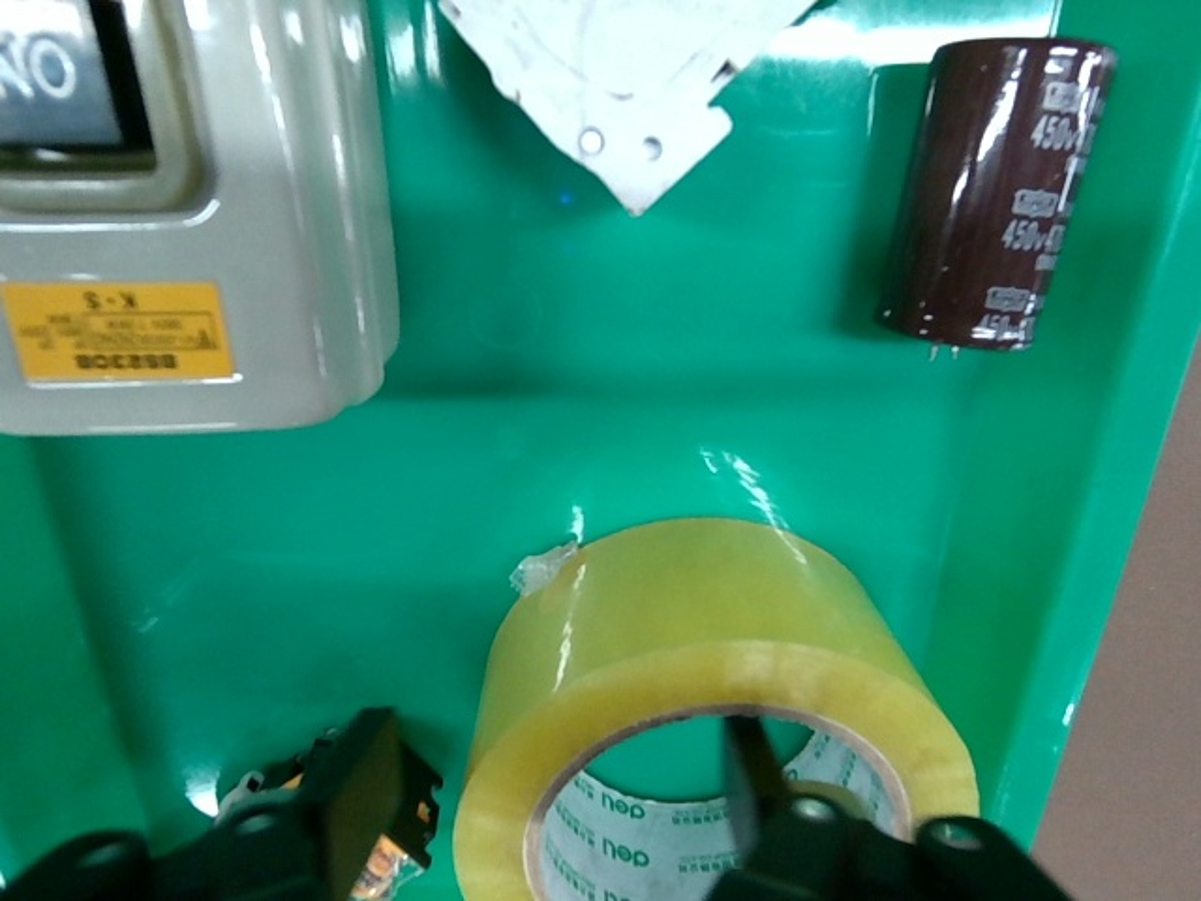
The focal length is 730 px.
If the dark capacitor stays put and the tape is nudged sideways toward it, is the tape nudged left or right?
right
If sunlight bounced off a mirror at the dark capacitor and landed on the tape, which way in the frame would the reflected light travel, right or left?
left
